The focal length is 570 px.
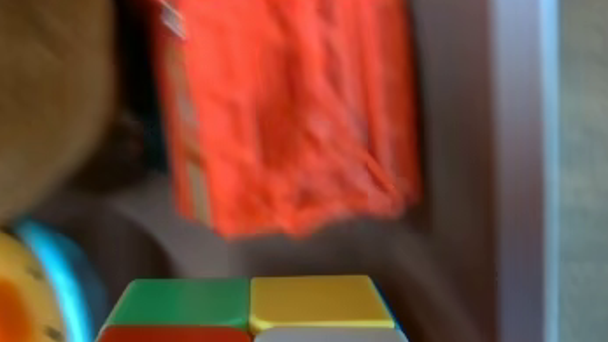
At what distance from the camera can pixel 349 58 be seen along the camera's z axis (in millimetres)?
113

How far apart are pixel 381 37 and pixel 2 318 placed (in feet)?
0.317

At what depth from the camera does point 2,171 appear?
11.7cm

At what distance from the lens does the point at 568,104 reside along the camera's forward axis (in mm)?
219

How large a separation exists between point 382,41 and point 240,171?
3.8 centimetres

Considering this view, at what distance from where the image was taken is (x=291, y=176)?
0.114 meters

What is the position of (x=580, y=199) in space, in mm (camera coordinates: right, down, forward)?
(105, 11, 226)

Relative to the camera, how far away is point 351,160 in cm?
11.6

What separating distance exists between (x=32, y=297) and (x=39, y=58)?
52 millimetres

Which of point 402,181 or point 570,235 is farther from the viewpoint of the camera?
point 570,235

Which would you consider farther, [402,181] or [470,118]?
[470,118]

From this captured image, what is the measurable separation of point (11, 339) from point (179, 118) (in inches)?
2.30

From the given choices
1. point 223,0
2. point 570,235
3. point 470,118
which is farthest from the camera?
point 570,235

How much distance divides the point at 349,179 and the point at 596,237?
6.16 inches

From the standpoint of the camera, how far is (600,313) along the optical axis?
235 millimetres

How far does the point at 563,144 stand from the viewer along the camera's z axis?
22.0 cm

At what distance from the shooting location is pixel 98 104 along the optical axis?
0.118 m

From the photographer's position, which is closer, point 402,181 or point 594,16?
point 402,181

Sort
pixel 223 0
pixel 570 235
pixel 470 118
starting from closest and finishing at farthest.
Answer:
pixel 223 0, pixel 470 118, pixel 570 235

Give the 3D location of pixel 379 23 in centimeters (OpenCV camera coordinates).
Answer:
(1.4, -2.8, 11.4)

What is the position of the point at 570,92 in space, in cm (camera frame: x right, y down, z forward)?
(9.7, -2.8, 21.9)

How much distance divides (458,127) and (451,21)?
35 mm

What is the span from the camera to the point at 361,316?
0.322 ft
